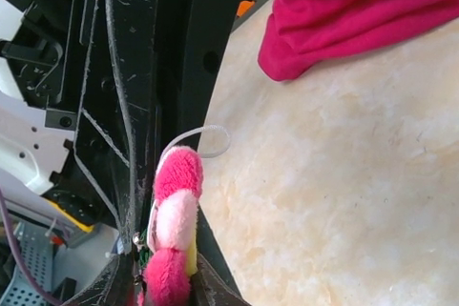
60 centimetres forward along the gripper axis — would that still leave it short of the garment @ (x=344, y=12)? No.
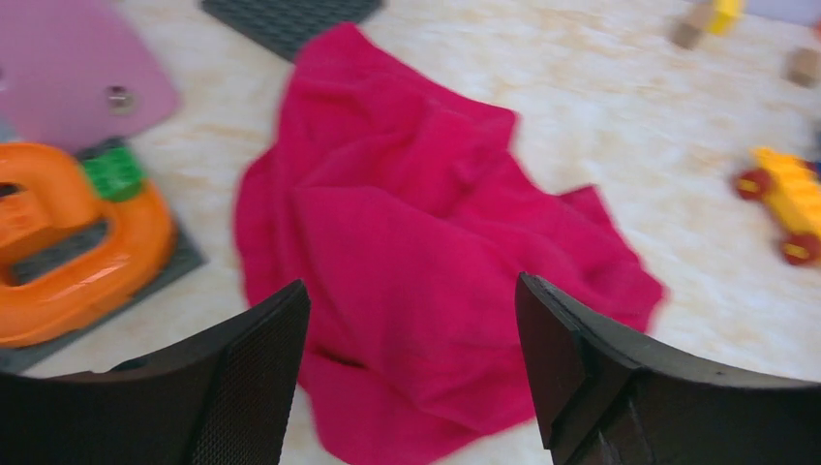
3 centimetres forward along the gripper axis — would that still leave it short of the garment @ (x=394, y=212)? Yes.
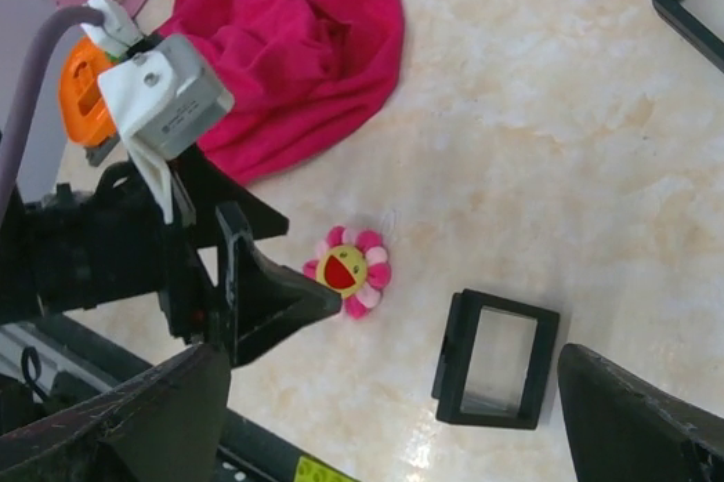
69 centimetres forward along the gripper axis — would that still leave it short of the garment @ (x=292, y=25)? No.
